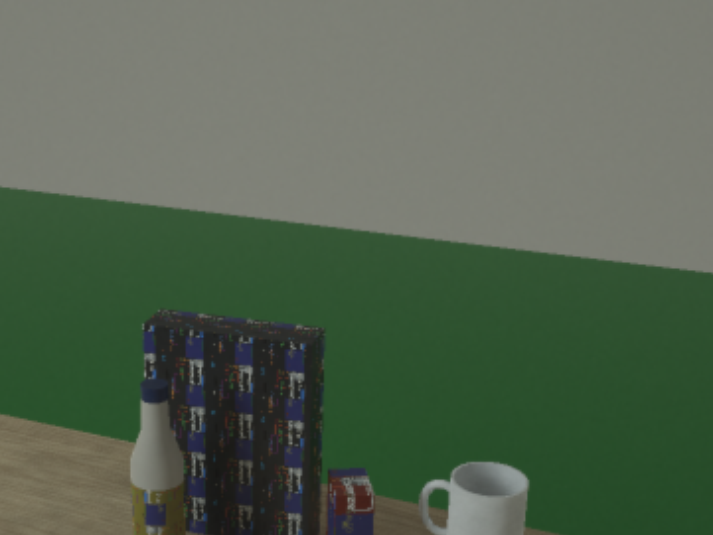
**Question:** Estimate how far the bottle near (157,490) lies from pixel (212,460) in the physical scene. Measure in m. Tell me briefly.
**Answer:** My estimate is 0.11 m.

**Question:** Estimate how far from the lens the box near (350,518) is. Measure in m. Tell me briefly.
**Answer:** It's roughly 1.31 m from the lens.

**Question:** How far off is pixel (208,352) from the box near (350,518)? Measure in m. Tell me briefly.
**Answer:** I'd say 0.25 m.

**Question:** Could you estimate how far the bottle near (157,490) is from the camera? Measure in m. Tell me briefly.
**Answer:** 1.26 m, roughly.

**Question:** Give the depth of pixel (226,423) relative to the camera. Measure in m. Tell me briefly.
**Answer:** The camera is 1.34 m from pixel (226,423).

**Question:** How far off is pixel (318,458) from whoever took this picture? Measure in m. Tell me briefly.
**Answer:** 1.37 m.

